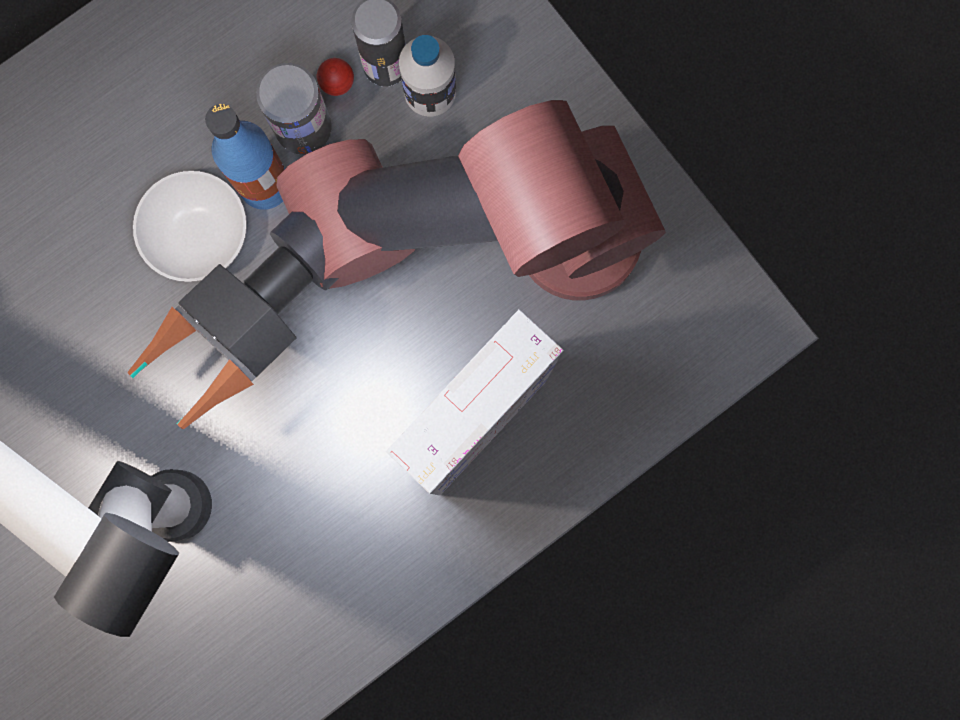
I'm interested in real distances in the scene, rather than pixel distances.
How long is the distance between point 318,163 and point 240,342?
194 mm

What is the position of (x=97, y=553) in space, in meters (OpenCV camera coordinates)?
(-0.261, 0.132, 0.796)

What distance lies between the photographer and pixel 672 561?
194.5 cm

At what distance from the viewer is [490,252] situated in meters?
1.339

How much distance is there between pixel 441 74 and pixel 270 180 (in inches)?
8.57

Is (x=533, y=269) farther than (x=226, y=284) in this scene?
No

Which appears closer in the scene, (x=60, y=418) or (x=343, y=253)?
(x=343, y=253)

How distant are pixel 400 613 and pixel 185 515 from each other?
10.15 inches

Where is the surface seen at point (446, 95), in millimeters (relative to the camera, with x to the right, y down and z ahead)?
(-38, -298, 1312)

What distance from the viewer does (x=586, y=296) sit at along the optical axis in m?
1.303

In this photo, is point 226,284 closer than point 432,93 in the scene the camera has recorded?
Yes

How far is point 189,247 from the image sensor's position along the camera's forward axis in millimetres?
1335

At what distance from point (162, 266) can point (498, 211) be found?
48.8 cm

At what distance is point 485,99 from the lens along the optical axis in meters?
1.362

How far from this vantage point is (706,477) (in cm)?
196.2

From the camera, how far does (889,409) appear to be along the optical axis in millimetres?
1977

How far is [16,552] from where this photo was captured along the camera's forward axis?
4.254ft
